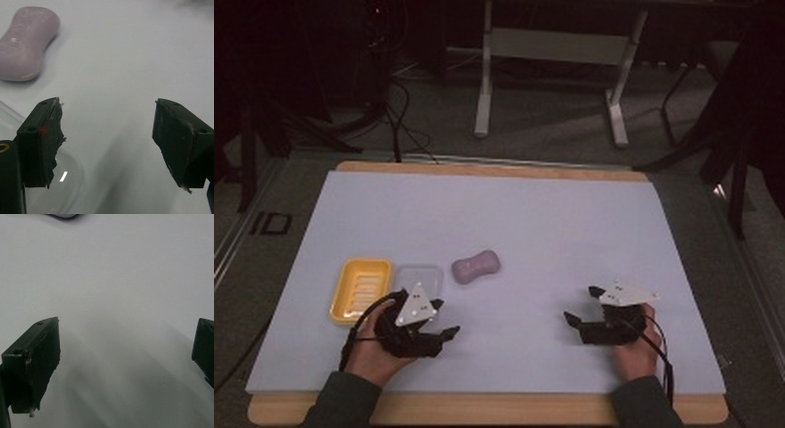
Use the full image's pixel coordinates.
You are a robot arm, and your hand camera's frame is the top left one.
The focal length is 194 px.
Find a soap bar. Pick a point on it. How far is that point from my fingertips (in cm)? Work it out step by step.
Where the fingertips would meet: pixel (106, 119), depth ≈ 11.4 cm
Soap bar: pixel (23, 43), depth ≈ 16.9 cm
Ahead = object depth - fingertip depth = 16.9 - 11.4 = 5.5 cm
Right of the fingertips ≈ -6.8 cm
Down from the fingertips ≈ -6.4 cm
Total distance = √(ahead² + right² + down²) = √(5.5² + (-6.8)² + (-6.4)²) = 10.8 cm
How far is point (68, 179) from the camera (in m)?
0.14
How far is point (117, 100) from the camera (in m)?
0.17
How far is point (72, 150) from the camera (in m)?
0.15
